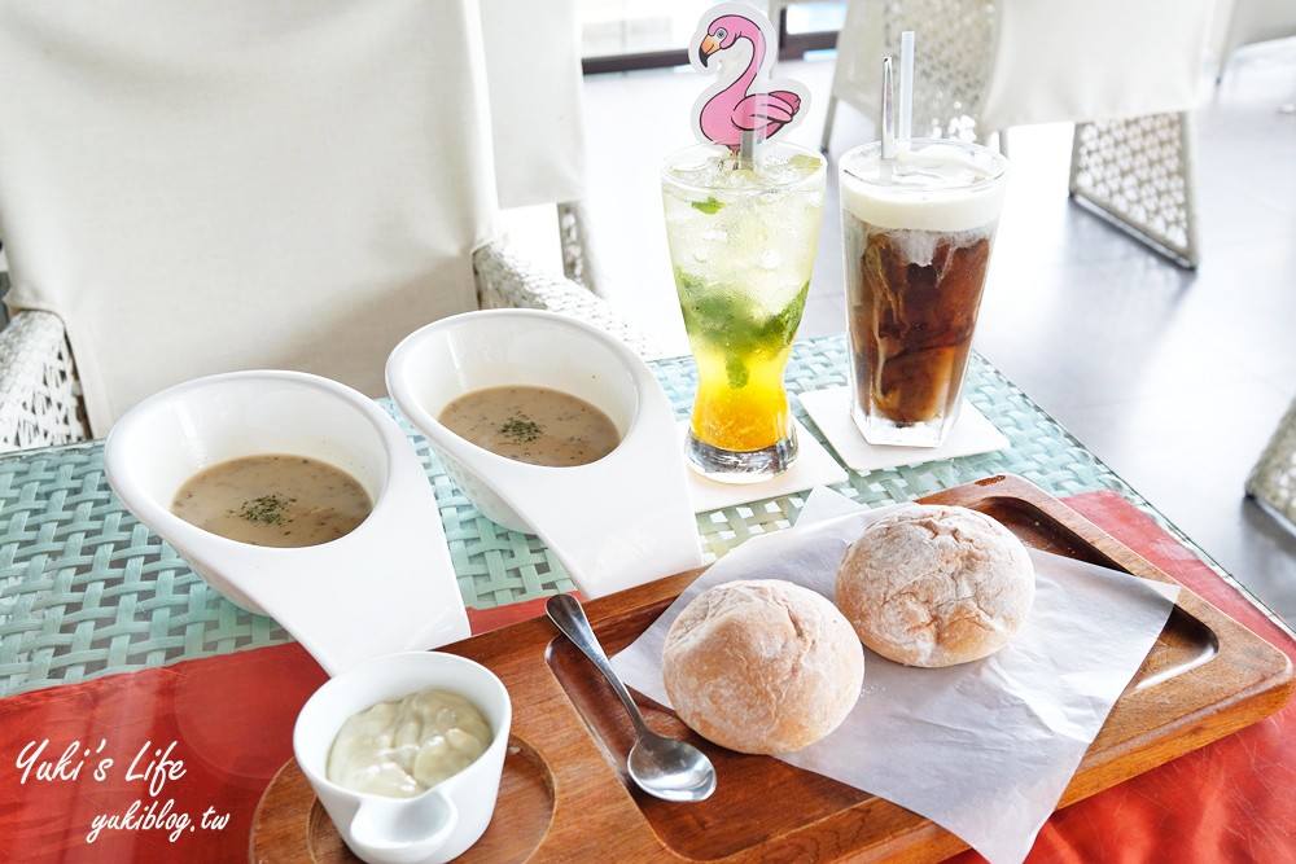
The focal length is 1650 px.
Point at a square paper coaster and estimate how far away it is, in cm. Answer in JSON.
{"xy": [889, 457], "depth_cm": 91.3}
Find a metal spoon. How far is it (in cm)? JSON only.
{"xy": [651, 748], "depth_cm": 69.8}
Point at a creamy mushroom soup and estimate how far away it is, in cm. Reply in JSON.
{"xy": [275, 500], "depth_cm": 79.7}
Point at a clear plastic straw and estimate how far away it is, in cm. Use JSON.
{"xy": [906, 86], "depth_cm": 86.9}
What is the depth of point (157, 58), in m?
1.048
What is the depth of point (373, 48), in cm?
109.1
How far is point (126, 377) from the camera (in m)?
1.136
